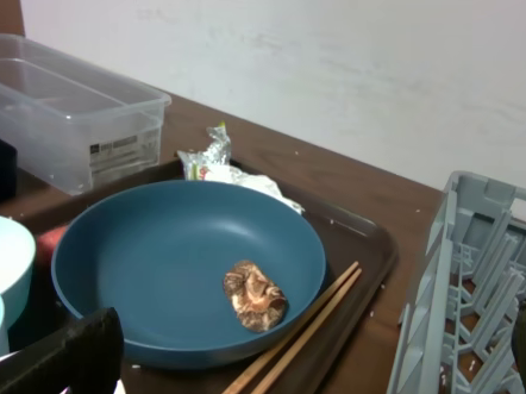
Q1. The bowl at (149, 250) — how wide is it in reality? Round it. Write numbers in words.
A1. Nineteen centimetres

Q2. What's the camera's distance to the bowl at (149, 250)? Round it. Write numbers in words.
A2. Thirty-five centimetres

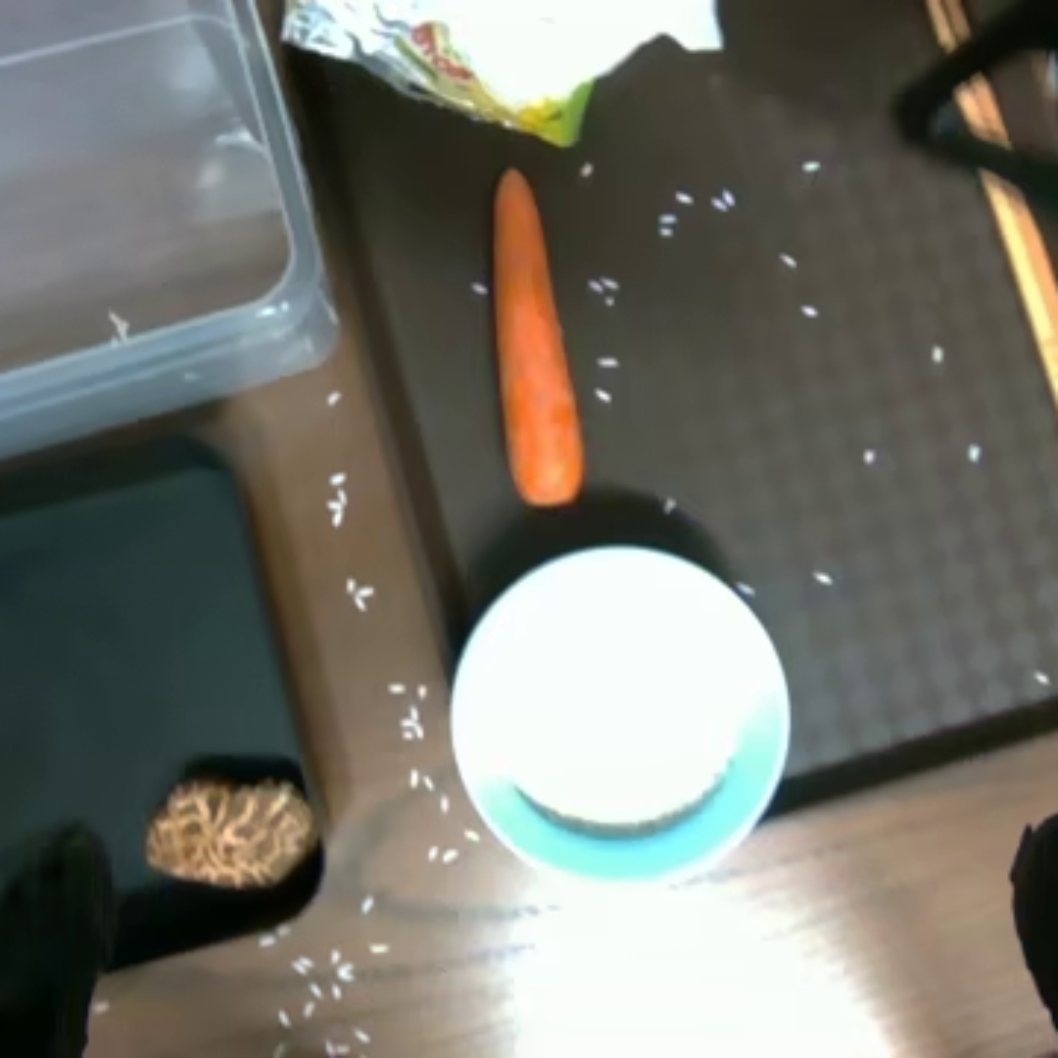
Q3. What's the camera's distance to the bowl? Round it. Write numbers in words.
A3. Thirty-six centimetres

